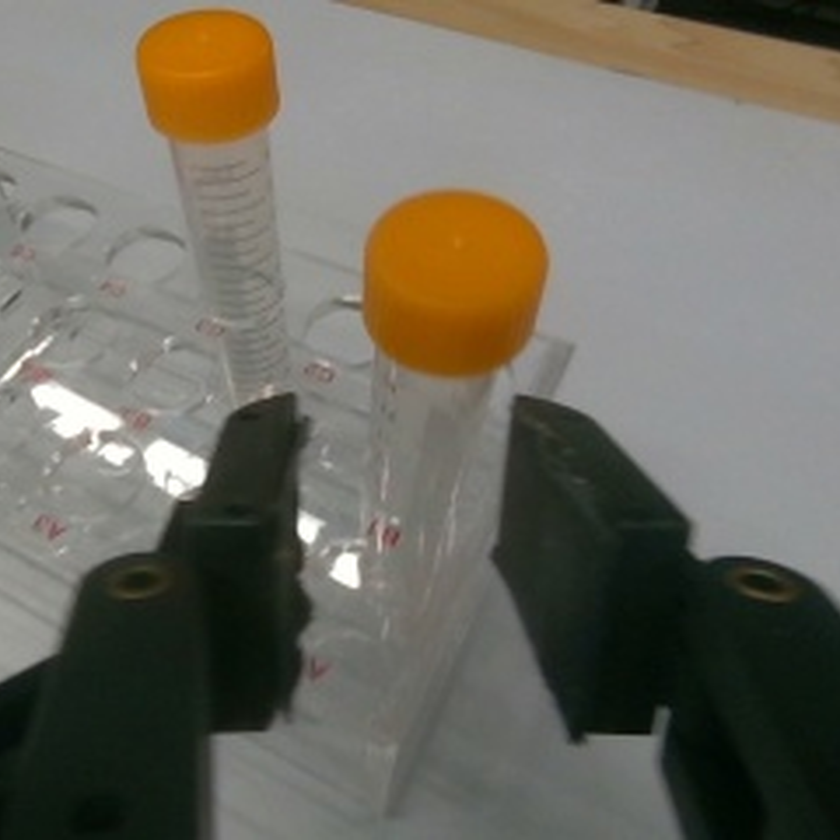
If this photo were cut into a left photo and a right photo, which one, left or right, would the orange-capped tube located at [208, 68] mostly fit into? Left.
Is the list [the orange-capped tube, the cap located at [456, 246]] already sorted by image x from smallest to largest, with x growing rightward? Yes.
